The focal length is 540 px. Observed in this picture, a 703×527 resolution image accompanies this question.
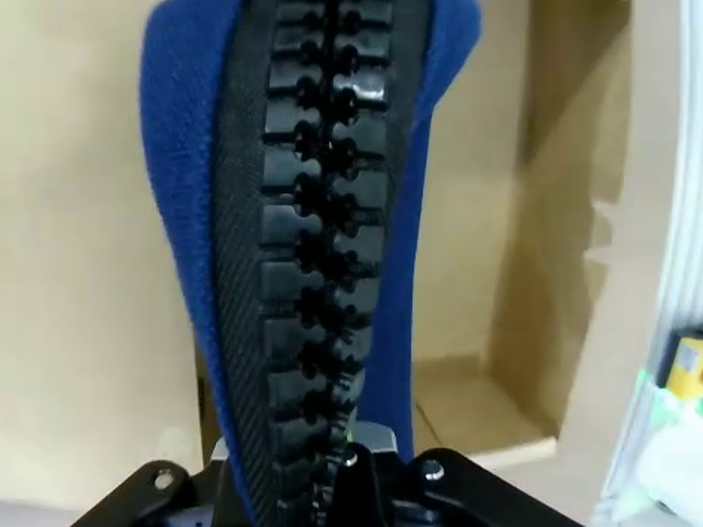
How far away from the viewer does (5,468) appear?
0.19 m

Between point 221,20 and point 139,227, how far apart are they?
0.12 m

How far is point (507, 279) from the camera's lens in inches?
12.80

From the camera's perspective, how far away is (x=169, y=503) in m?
0.10

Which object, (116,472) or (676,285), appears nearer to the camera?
(116,472)

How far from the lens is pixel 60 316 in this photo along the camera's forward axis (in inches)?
7.02

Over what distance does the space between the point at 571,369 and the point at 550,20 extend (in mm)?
186

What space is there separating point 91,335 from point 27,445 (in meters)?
0.06

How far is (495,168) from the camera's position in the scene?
29.9cm

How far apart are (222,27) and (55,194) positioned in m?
0.13

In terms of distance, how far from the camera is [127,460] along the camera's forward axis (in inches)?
7.94

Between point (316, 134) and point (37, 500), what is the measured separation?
0.22 meters

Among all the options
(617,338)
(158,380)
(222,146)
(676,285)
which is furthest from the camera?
(676,285)

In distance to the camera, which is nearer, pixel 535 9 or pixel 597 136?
pixel 597 136

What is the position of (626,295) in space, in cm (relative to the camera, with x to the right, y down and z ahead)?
(20.1, 2.4, 35.9)

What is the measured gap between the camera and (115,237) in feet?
0.58

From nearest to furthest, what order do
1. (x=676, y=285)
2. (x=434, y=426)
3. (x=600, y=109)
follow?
(x=600, y=109) < (x=434, y=426) < (x=676, y=285)

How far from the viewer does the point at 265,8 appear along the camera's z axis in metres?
0.07

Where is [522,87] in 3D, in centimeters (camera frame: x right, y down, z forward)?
(9.9, -9.9, 28.7)

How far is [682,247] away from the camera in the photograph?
53.8 centimetres

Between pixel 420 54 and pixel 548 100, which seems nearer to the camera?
pixel 420 54

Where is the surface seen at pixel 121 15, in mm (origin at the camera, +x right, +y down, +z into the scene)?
(-74, -82, 153)

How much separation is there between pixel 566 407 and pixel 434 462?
0.610 ft
